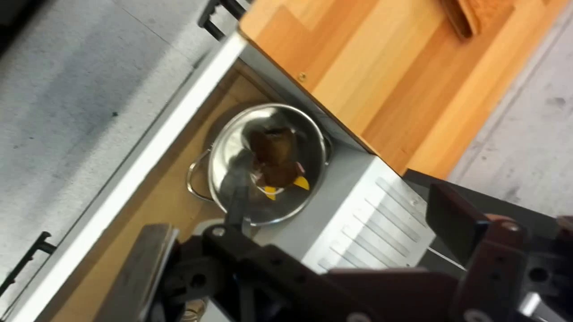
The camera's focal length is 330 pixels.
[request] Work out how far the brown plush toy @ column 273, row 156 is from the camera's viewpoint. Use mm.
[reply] about 329 mm
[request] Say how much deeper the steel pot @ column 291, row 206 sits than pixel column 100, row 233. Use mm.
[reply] about 91 mm
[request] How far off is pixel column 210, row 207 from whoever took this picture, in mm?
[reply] about 345 mm
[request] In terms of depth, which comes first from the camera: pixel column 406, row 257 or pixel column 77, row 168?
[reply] pixel column 406, row 257
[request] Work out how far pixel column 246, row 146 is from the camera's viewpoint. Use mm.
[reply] about 333 mm
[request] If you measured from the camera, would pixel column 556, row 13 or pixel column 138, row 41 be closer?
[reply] pixel column 556, row 13
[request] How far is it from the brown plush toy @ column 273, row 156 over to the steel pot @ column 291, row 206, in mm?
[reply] about 54 mm
